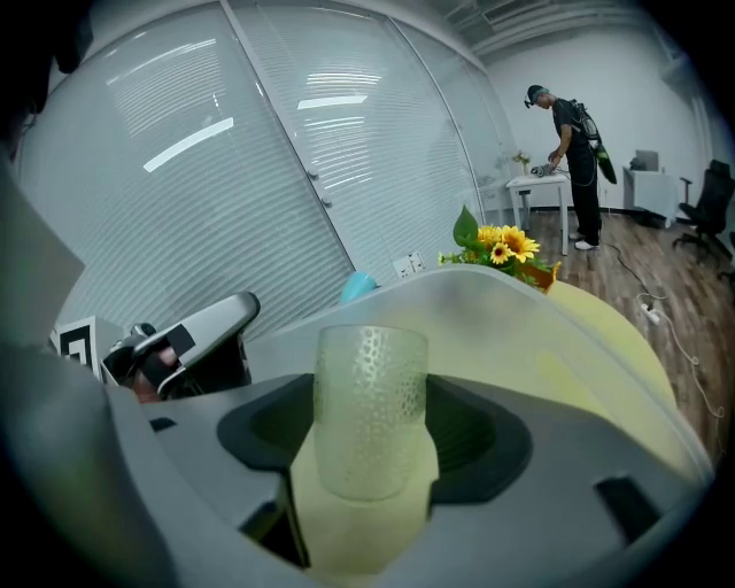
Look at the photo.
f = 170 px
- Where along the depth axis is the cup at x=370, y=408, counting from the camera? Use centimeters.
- 7.8 centimeters
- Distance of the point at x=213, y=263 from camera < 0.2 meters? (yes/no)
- No
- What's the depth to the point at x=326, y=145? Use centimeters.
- 45.6 centimeters
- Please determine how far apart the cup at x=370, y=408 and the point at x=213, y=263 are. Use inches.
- 20.9 inches
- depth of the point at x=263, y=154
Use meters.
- 0.378 meters
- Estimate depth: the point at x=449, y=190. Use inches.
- 31.4 inches
